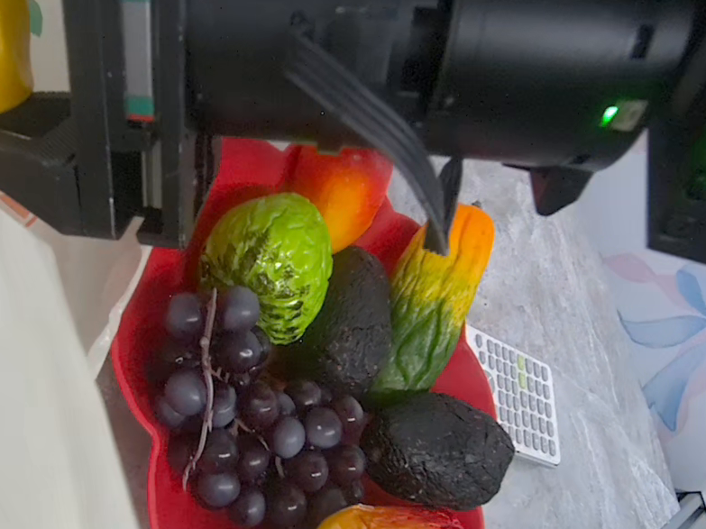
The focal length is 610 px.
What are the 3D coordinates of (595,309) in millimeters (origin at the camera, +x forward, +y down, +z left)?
(689, 48, -235)

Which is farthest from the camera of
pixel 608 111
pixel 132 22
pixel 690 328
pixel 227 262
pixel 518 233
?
pixel 690 328

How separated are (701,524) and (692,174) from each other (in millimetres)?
691

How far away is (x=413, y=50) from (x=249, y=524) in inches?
7.72

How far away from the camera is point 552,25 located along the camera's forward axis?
0.14 m

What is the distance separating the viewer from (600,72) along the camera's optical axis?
145mm

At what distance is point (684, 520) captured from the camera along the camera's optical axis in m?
0.68

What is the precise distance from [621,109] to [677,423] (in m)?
0.69

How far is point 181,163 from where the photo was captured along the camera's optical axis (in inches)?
5.63

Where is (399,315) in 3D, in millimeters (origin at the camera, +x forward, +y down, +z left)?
(357, 29, -22)

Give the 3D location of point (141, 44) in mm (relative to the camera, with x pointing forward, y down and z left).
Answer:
(129, -44, 47)

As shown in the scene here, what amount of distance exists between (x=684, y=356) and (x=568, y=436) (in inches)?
9.52

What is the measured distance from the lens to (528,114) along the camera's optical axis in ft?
0.49

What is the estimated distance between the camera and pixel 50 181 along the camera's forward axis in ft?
0.45

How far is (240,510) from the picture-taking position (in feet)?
0.83

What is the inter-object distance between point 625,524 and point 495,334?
21.8cm

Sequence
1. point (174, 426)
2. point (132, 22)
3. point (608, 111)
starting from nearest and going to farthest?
1. point (132, 22)
2. point (608, 111)
3. point (174, 426)

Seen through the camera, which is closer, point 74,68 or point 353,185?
point 74,68

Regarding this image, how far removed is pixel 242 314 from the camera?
0.24 m

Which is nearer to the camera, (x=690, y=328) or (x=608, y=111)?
(x=608, y=111)

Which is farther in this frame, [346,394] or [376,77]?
[346,394]

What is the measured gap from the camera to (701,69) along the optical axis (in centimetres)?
14.0

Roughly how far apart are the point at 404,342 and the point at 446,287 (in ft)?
0.12
